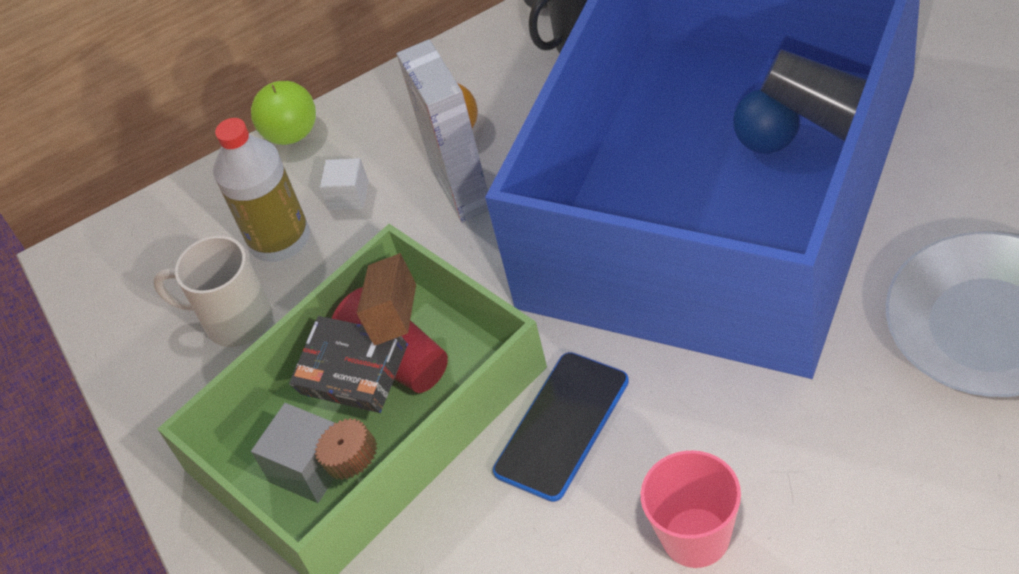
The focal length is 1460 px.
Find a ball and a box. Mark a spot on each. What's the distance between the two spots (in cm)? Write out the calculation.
Ball: at (764, 123), depth ≈ 146.3 cm
Box: at (445, 129), depth ≈ 141.9 cm
Gap in the image plane ≈ 31.9 cm
Depth gap = 146.3 - 141.9 = 4.4 cm
Distance = sqrt(gap in the image plane^2 + depth gap^2) = sqrt(31.9^2 + 4.4^2) = 32.2 cm
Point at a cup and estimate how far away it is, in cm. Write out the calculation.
Position in the image: (692, 505)
Edges: (669, 455), (723, 554)
Size in pixels = sqrt((723 - 669)^2 + (554 - 455)^2) = 113 px
Real size ≈ 9.4 cm
Depth = focal length * real size / size in pixels = 1460 * 9.4 / 113 = 121.5 cm
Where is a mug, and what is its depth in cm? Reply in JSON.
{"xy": [225, 304], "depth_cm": 142.2}
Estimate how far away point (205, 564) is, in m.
1.33
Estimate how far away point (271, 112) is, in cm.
158.8
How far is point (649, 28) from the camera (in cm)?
162.4
